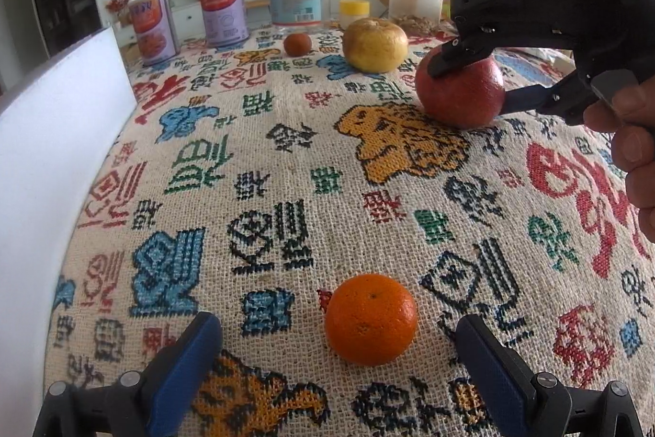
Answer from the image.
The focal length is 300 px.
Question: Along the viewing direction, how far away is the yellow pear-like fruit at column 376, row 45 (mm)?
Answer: ~227 mm

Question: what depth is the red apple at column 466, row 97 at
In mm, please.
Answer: ~166 mm

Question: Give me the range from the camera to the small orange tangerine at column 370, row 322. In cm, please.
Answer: ~9.2 cm

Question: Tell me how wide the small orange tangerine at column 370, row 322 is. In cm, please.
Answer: ~3.2 cm

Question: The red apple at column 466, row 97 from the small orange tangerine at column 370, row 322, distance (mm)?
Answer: ~158 mm

